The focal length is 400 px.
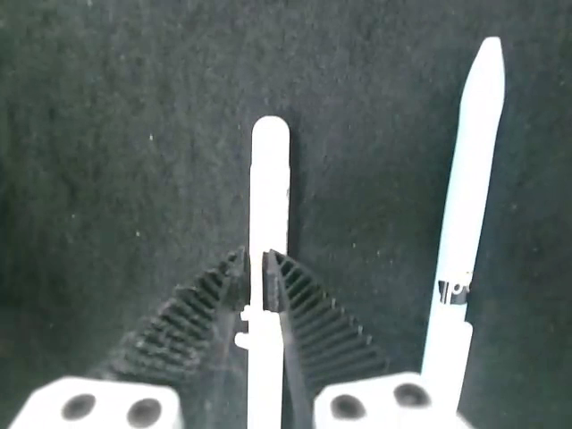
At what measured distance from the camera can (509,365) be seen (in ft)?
0.482

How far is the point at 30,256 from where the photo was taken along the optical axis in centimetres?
14.5

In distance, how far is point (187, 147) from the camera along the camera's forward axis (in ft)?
0.435

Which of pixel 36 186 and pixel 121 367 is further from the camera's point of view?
pixel 36 186

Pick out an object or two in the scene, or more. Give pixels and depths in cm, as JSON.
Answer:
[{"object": "slim white pen", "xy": [269, 179], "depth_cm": 12.9}]

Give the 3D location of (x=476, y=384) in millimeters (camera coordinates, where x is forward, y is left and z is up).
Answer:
(149, -72, -64)

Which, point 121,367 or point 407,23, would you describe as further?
point 407,23

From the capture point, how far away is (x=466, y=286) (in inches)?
5.22

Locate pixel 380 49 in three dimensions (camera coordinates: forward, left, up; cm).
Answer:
(12.3, -3.0, 4.9)

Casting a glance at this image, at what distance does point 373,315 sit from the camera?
144 mm

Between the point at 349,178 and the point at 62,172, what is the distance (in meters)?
0.096

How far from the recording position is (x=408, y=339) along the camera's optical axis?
0.479 ft

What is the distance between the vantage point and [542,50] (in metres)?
0.121

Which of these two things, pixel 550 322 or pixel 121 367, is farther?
pixel 550 322

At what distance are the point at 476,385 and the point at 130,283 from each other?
13.1cm

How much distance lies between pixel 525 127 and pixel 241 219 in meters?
0.095

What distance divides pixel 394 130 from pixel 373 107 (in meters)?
0.010

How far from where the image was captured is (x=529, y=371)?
5.79 inches
